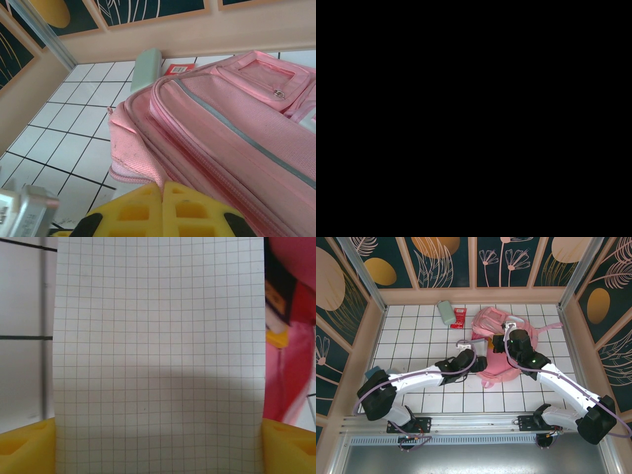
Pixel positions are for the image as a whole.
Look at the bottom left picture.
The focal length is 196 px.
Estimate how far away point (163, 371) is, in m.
0.07
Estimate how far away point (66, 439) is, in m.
0.07
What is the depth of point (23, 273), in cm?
18.9
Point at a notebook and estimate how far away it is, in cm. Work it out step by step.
Position in the image: (158, 346)
Opposite edges: (53, 355), (264, 355)
Size in the image = 264 - 53 = 211 px
Physical size ≈ 8.0 cm
Depth = focal length × physical size / size in the image = 196 × 8.0 / 211 = 7.4 cm
